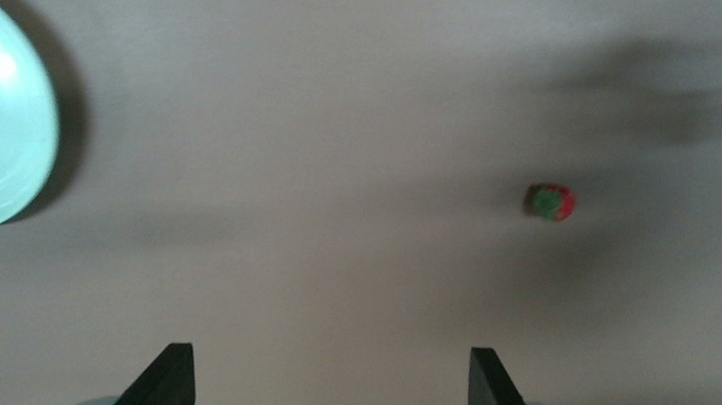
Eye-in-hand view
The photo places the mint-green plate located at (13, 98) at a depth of 34.8 centimeters.
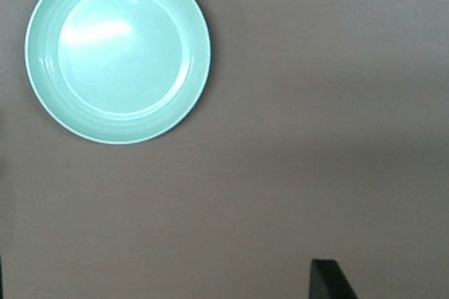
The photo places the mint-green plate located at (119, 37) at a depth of 57.5 centimeters.
